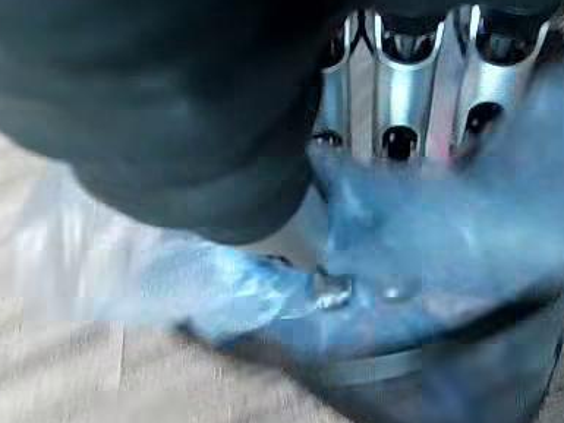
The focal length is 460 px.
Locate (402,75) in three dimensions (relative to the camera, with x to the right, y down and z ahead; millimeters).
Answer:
(25, -29, 98)

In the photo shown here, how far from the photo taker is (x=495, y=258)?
0.112m

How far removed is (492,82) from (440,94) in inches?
0.48

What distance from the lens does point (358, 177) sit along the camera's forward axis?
10.2 centimetres

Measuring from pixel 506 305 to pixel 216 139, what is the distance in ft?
0.326

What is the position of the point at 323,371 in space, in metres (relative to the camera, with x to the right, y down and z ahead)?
(0.013, 0.051, 0.142)

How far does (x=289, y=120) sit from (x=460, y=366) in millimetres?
124

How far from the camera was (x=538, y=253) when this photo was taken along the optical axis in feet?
0.364

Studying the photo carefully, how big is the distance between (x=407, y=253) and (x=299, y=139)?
55 millimetres

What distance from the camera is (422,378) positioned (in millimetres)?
152

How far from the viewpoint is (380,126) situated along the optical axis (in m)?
0.102

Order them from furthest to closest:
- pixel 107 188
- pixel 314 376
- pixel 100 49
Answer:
pixel 314 376
pixel 107 188
pixel 100 49

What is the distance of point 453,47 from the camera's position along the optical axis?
0.323ft

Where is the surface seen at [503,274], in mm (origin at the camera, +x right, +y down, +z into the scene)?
(57, 16, 114)

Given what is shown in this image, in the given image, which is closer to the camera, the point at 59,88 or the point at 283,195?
the point at 59,88

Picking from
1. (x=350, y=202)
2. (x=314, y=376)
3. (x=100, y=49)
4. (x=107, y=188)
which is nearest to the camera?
(x=100, y=49)

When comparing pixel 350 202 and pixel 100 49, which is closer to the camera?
pixel 100 49

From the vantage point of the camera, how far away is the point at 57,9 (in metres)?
0.043

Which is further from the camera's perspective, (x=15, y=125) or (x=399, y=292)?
(x=399, y=292)

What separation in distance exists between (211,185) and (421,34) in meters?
0.057

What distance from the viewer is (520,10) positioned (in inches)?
3.00

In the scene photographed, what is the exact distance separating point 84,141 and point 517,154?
3.89 inches

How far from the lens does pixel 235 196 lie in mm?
75
